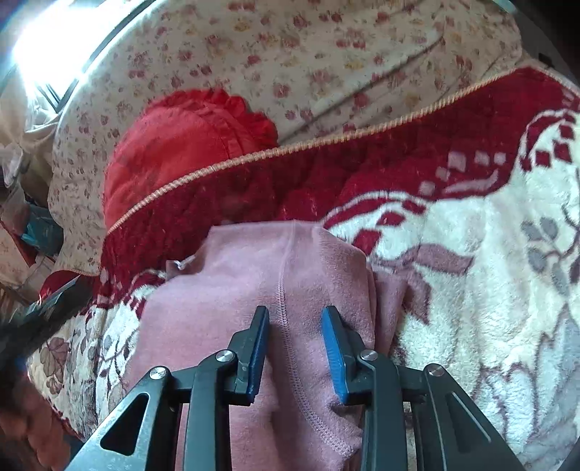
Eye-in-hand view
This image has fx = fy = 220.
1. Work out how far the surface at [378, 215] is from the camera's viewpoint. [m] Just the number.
0.187
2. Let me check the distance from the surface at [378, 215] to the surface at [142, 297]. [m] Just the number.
0.295
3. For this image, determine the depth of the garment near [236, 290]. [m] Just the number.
0.143
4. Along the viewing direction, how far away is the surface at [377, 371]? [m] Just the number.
0.066
